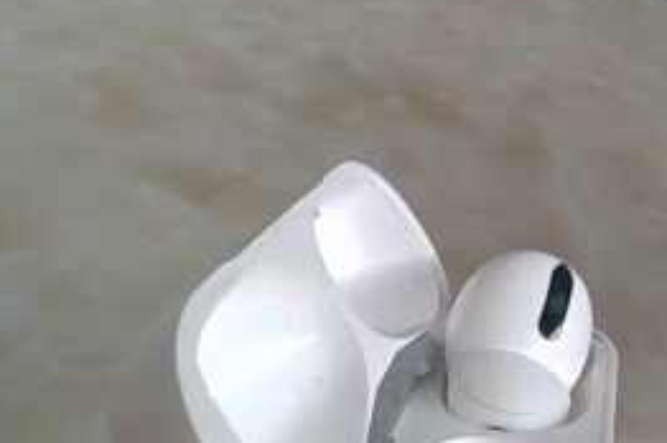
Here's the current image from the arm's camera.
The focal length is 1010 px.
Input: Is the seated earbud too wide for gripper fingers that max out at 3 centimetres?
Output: no
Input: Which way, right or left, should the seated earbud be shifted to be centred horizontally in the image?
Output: left
